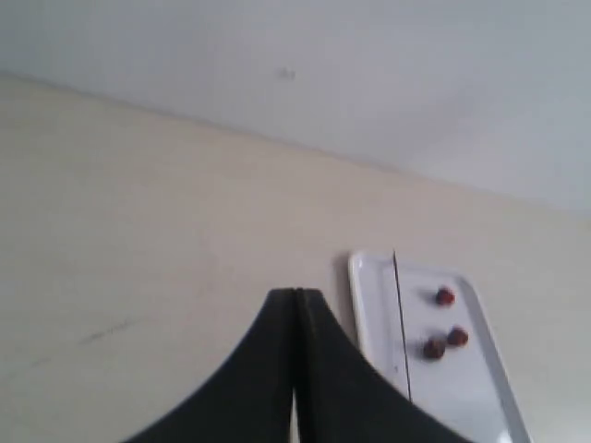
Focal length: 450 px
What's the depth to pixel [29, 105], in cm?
59.5

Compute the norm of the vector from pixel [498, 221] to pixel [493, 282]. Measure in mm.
162

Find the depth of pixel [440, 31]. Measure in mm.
602

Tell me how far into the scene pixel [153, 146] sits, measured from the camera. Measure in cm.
62.3

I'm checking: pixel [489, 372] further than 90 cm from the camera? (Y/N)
N

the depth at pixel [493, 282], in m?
0.672

